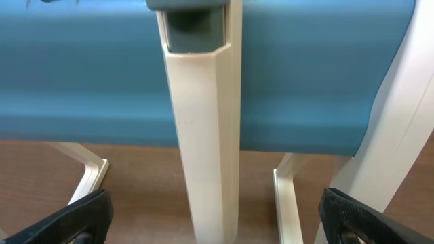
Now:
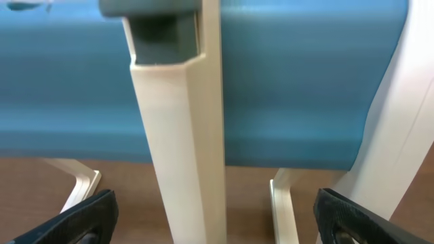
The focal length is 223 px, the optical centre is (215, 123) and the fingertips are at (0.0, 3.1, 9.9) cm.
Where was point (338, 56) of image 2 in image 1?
[346, 48]
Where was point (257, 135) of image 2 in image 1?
[269, 121]
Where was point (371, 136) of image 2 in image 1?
[376, 124]
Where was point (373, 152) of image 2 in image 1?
[377, 139]
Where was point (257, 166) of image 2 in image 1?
[267, 151]
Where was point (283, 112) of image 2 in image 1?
[293, 100]
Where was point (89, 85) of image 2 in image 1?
[115, 72]
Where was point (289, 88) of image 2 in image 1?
[300, 77]
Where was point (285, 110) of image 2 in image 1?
[296, 97]
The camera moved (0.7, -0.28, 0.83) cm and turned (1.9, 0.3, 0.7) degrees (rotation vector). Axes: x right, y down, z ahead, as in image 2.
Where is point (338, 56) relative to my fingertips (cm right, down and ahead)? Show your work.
Match in image 1: (346, 48)
Lens distortion: small
Without the rotation = (346, 48) rotated by (-1.9, -0.3, -0.7) degrees = (342, 55)
Shift in x = 342 - 338 = 4 px, too small to triangulate
Depth by eye ≈ 8.0 cm
Right of the camera = (x - centre x) × depth / focal length = (338 - 215) × 8.0 / 223 = 4.4 cm
Down from the camera = (y - centre y) × depth / focal length = (56 - 123) × 8.0 / 223 = -2.4 cm
Offset = (right, down, depth) - fingertips = (4.4, -2.4, 8.0) - (0.0, 3.1, 9.9) = (4.4, -5.5, -1.9) cm
If I closed now, would that point be between the fingertips? no
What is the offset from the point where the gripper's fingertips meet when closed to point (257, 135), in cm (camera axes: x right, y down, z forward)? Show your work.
Match in image 1: (269, 121)
Lens distortion: small
Without the rotation = (269, 121) rotated by (-1.9, -0.3, -0.7) degrees = (268, 128)
Shift in x = 268 - 257 = 11 px
Pixels from centre = 268 - 215 = 53 px
Depth = (focal length × move right - pixels from centre × move ahead) / shift = (223 × 0.7 - 53 × 0.83) / 11 = (156.1 - 43.99) / 11 = 112.11 / 11 = 10.2 cm
Right of the camera = (x - centre x) × depth / focal length = (257 - 215) × 10.2 / 223 = 1.9 cm
Down from the camera = (y - centre y) × depth / focal length = (135 - 123) × 10.2 / 223 = 0.5 cm
Offset = (right, down, depth) - fingertips = (1.9, 0.5, 10.2) - (0.0, 3.1, 9.9) = (1.9, -2.6, 0.3) cm
If I closed now, would that point be between the fingertips? no
